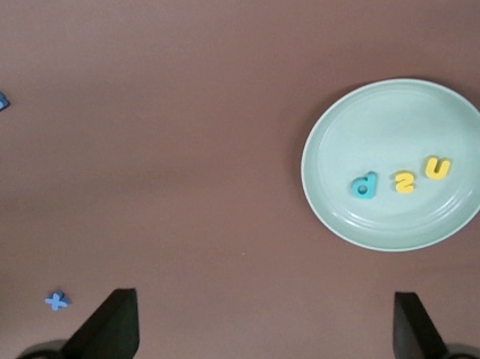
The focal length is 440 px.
fingertip plane to the green plate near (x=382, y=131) (centimetres): 30.0
L/R of the green plate w.r.t. gripper: right
the green plate up/down offset (gripper frame) (centimetres; use signs: + is up): +3.6
